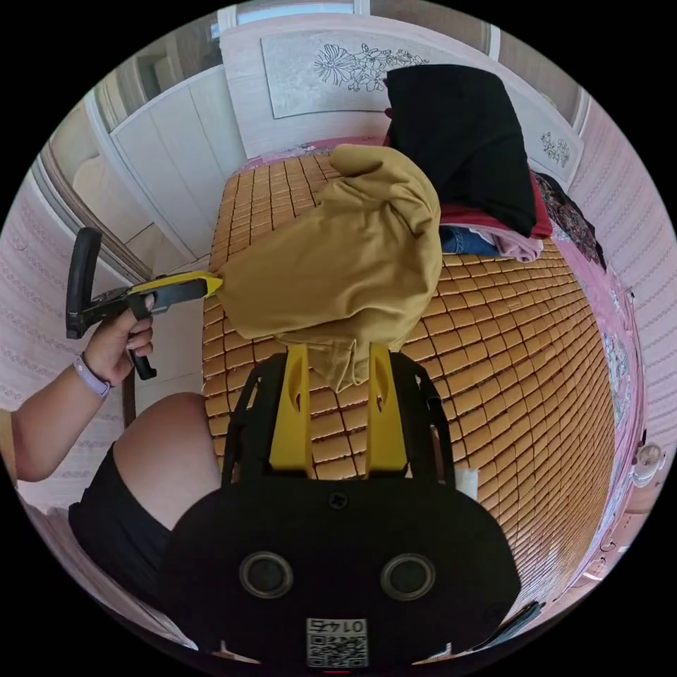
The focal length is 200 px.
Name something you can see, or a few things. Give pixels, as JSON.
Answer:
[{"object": "yellow shirt", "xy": [338, 268]}, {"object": "bed mat", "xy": [508, 367]}]

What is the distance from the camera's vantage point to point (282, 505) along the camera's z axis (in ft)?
0.136

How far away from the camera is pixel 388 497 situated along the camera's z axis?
43 millimetres
